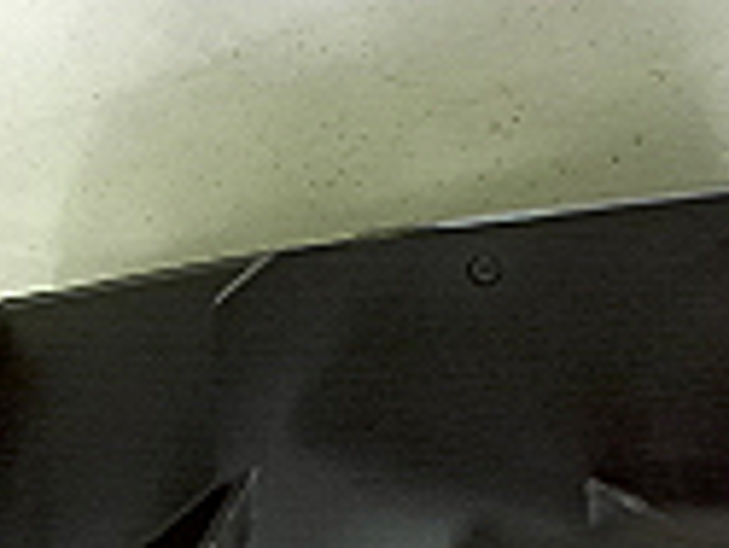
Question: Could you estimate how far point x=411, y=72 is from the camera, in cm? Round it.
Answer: 46 centimetres.

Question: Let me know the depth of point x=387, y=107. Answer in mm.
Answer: Close to 465 millimetres.

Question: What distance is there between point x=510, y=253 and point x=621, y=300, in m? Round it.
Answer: Estimated: 0.03 metres.

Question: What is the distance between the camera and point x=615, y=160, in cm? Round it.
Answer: It's roughly 40 centimetres from the lens.

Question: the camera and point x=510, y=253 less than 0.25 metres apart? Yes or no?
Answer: yes

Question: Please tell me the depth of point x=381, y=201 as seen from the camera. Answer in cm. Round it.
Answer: That's 46 centimetres.

